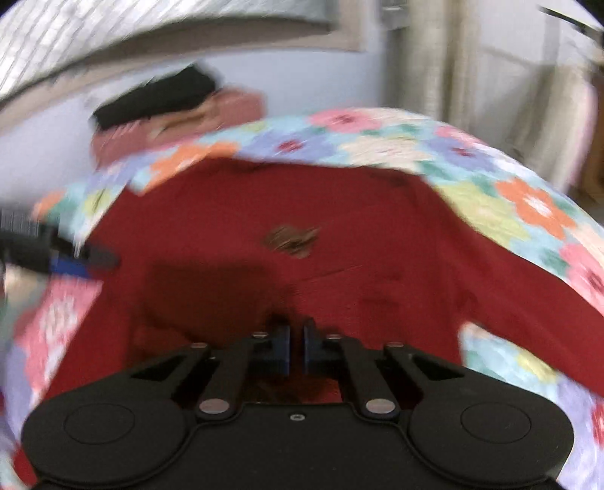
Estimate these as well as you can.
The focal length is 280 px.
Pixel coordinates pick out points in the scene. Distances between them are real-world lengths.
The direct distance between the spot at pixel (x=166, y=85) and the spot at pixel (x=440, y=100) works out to 934 millimeters.
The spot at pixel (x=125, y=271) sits 214 millimeters from the camera.
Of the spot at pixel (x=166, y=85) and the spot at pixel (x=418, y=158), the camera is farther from the spot at pixel (x=166, y=85).
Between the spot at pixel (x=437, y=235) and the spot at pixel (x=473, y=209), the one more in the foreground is the spot at pixel (x=437, y=235).
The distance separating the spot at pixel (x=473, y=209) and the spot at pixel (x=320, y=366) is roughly 340 millimeters.
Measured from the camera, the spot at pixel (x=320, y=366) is 89 millimeters away.
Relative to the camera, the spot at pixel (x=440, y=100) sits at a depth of 837 millimeters.
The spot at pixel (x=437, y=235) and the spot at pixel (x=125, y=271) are 293 millimeters apart.
